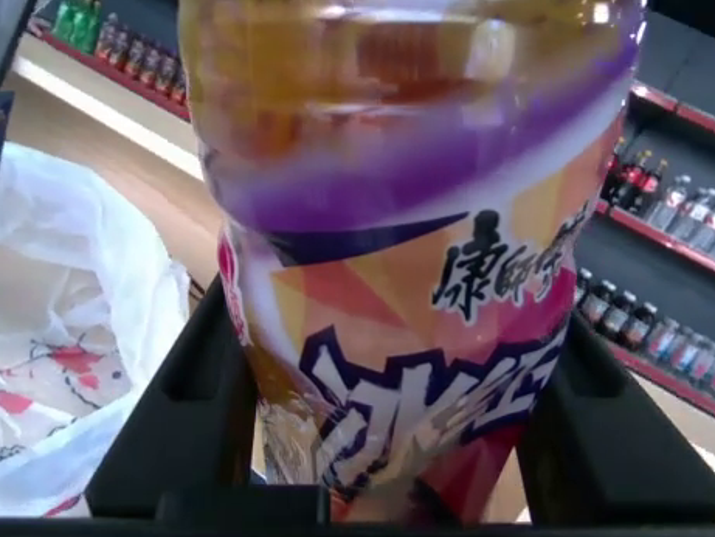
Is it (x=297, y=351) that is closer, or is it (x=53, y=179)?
(x=297, y=351)

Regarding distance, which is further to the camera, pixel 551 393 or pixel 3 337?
pixel 3 337

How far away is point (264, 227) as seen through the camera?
0.066 metres

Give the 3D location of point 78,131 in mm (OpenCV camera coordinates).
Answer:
(-369, -182, 653)

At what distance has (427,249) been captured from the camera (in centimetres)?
6.3

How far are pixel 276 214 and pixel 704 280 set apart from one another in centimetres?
196.3

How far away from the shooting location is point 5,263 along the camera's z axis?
1.462ft

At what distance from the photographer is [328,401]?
78 millimetres

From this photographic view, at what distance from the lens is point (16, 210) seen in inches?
16.85

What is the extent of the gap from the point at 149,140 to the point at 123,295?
175mm

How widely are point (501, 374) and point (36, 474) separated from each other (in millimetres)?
327

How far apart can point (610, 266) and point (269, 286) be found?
190.2 cm

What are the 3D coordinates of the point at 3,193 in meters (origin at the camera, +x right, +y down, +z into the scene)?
(-0.300, -0.064, 0.416)

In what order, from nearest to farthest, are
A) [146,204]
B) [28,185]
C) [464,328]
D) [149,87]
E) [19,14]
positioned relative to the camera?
1. [464,328]
2. [28,185]
3. [19,14]
4. [146,204]
5. [149,87]

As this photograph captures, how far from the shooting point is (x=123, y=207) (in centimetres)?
41.9

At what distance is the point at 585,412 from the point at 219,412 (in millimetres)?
56

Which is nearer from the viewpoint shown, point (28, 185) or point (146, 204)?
point (28, 185)

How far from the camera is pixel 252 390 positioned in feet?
0.295

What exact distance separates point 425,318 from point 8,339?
45.6 centimetres

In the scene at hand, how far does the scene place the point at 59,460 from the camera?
30.9cm

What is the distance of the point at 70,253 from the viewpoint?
1.492ft

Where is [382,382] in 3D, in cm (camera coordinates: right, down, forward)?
(0.4, 1.7, 7.4)

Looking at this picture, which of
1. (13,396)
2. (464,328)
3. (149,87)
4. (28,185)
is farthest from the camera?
(149,87)
